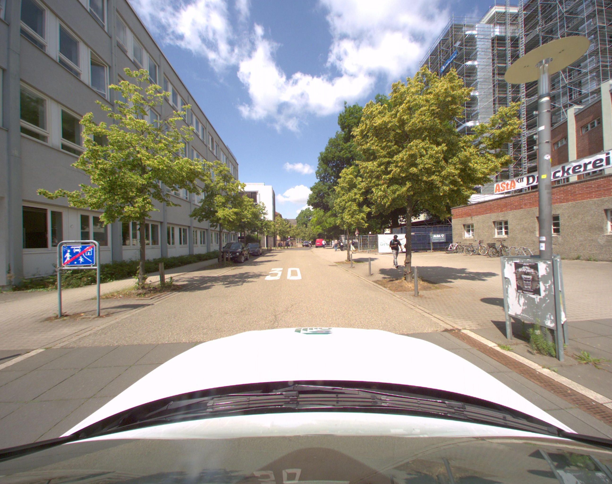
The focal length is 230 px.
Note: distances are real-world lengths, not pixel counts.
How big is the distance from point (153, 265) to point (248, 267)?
16.4 ft

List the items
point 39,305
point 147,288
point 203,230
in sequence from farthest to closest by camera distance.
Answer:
point 203,230 > point 147,288 > point 39,305

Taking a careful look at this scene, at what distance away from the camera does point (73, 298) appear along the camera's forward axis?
6.48m

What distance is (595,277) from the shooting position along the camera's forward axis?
24.3 feet

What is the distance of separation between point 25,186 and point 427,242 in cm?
2713

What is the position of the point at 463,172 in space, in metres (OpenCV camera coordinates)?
(4.33, -1.89, 6.48)

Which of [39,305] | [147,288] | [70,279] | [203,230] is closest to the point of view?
[39,305]

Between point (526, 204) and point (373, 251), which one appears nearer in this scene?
point (526, 204)

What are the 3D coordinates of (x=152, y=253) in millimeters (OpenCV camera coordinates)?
(-11002, 869, 15931)

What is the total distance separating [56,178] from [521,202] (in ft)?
80.4

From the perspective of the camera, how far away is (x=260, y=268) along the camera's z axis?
13334mm

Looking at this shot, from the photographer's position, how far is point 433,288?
688cm

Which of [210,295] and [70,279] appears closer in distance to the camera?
[210,295]

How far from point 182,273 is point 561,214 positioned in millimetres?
20637

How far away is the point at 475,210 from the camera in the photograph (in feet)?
60.2

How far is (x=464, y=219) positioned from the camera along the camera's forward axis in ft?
64.5

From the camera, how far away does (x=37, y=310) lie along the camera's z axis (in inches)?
211

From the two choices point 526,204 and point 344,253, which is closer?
point 526,204

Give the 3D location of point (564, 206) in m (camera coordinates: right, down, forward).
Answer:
(13.81, -1.83, 12.44)

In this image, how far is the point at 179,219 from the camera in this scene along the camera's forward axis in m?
19.5

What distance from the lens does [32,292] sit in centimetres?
749

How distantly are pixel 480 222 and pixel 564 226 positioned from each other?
557cm

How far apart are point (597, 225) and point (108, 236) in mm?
24677
